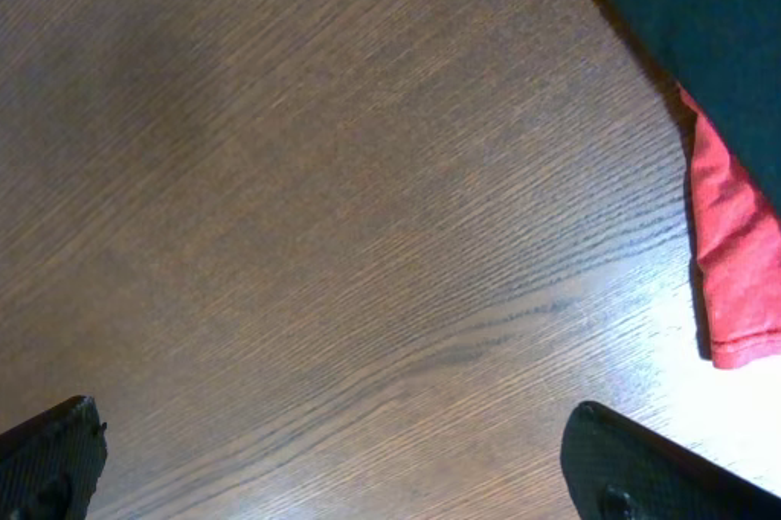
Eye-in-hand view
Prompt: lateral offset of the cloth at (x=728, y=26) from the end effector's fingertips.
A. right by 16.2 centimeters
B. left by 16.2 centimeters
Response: A

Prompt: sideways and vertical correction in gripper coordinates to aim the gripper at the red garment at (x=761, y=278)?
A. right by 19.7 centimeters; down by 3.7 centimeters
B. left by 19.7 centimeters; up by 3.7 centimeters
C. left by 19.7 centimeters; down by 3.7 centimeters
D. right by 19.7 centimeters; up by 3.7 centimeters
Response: A

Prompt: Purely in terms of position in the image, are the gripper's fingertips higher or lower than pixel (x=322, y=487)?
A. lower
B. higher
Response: B

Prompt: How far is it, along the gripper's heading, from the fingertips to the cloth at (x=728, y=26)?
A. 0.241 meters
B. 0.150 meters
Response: B

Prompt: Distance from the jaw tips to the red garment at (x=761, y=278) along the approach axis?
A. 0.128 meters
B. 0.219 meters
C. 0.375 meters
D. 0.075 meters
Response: A

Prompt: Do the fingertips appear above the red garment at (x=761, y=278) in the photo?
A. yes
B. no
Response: B

